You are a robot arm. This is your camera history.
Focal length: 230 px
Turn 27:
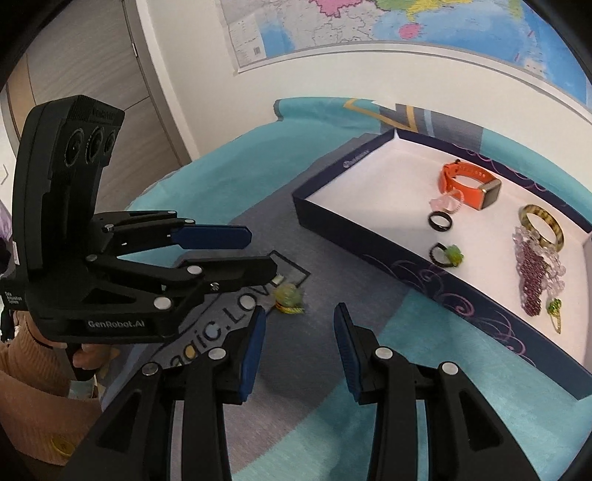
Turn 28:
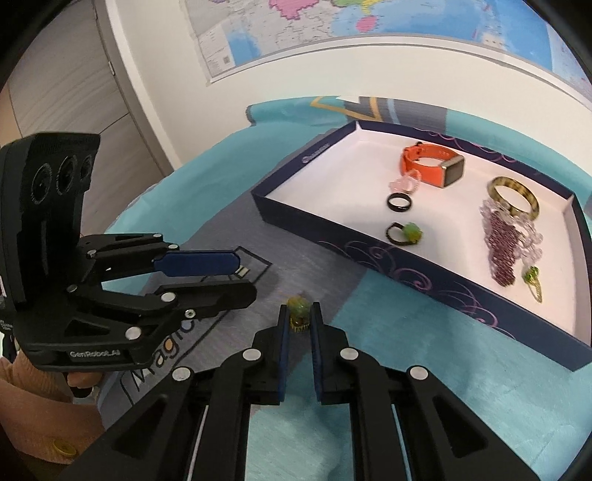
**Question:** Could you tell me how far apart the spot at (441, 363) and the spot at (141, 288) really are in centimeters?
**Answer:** 25.2 cm.

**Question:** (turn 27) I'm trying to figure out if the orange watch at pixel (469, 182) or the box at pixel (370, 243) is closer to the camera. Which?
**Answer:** The box.

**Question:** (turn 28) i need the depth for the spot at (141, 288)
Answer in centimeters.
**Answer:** 18.6 cm.

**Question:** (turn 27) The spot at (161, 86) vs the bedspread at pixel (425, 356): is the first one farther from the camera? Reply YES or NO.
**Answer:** YES.

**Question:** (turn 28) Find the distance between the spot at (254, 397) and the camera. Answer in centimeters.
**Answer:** 6.6 cm.

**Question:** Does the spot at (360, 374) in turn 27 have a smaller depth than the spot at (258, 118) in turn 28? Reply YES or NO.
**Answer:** YES.

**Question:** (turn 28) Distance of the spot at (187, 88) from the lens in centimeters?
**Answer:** 57.6 cm.

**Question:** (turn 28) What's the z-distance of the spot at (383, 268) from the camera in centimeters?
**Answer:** 13.3 cm.

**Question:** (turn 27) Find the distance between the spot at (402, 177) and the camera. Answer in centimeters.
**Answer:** 20.7 cm.

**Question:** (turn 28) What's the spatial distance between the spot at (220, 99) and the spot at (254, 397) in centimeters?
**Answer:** 71.9 cm.

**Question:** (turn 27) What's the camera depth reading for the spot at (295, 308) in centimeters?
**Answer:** 13.7 cm.

